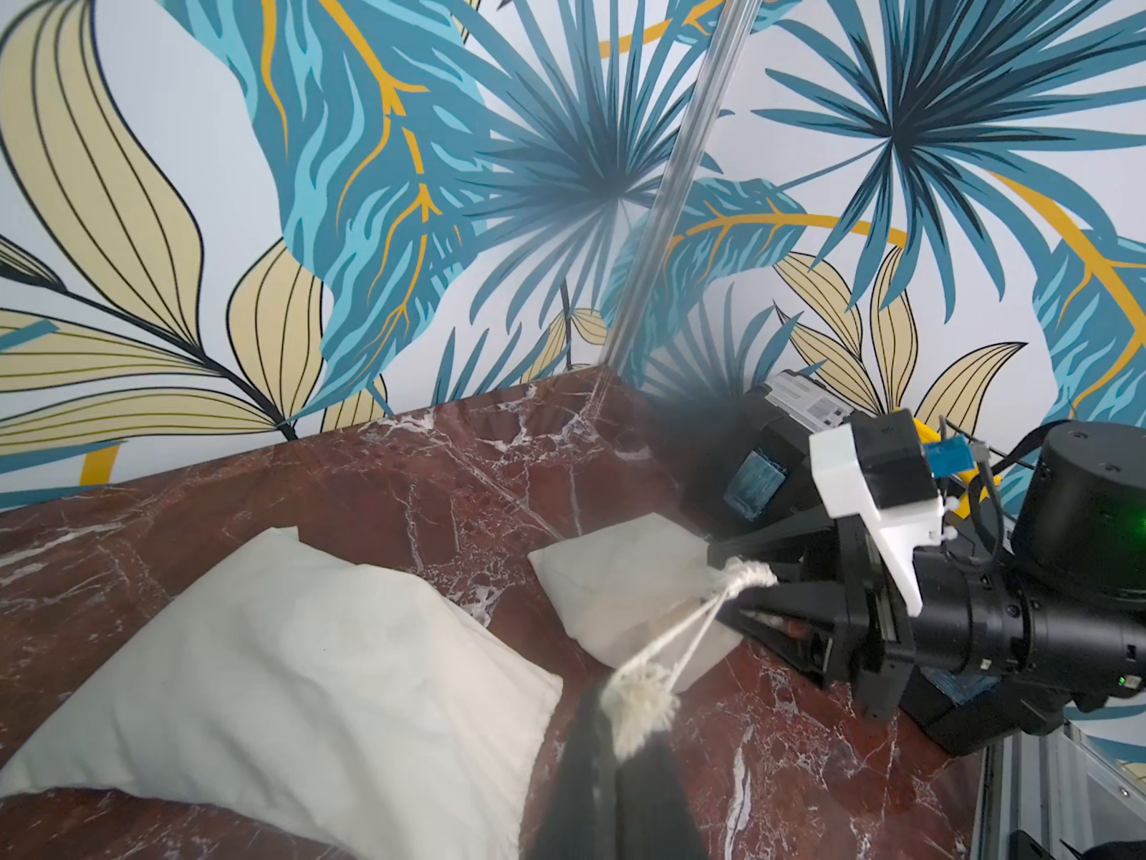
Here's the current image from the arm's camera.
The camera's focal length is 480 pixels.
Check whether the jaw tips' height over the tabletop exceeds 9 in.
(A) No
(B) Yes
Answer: B
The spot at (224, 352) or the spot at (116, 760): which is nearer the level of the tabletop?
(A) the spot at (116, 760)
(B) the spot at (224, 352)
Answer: A
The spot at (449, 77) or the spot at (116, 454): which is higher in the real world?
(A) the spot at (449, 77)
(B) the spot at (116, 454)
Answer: A
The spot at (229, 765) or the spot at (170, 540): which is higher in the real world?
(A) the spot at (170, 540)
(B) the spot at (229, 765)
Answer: B
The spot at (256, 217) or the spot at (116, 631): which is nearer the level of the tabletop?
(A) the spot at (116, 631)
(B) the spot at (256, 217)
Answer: A
